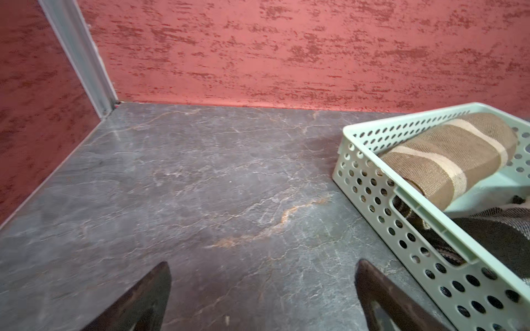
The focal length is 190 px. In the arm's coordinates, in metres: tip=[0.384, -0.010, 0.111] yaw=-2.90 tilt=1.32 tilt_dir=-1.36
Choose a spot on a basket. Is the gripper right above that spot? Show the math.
Basket: at (479, 293)
Spot straight below the gripper: (252, 319)
Offset right in the picture ≈ 0.177 m
Offset up in the picture ≈ 0.009 m
Picture right, in the arm's axes = (cos(yaw), sin(yaw)) = (cos(-2.90), sin(-2.90)) = (-0.971, -0.239)
Picture up, in the arm's axes = (-sin(yaw), cos(yaw)) = (0.239, -0.971)
Move = offset right * picture right + offset up * picture up = 0.177 * (-0.971, -0.239) + 0.009 * (0.239, -0.971) = (-0.170, -0.051) m
Target = tip + move = (0.384, -0.010) + (-0.170, -0.051) = (0.214, -0.061) m
Length of the move = sqrt((-0.170)^2 + (-0.051)^2) = 0.177 m
Lined up (within 0.02 m)? 0.177 >= 0.02, so no
